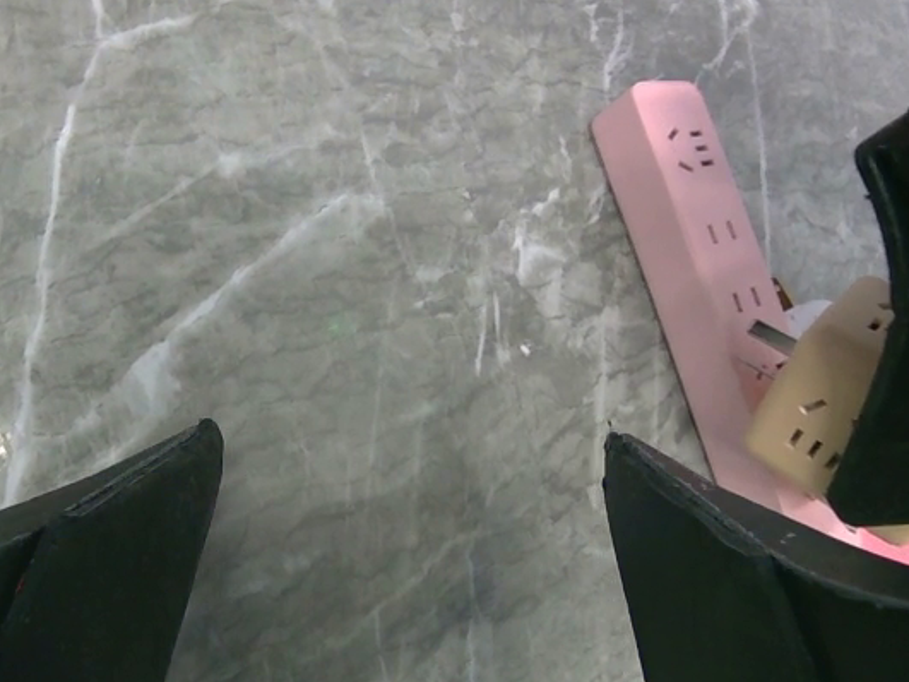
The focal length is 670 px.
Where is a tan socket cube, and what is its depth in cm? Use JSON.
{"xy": [805, 418], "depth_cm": 21.4}
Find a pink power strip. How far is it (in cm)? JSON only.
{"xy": [706, 273], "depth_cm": 24.8}
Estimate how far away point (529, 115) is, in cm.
26.0
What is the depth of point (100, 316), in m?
0.166
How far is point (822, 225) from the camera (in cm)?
35.5
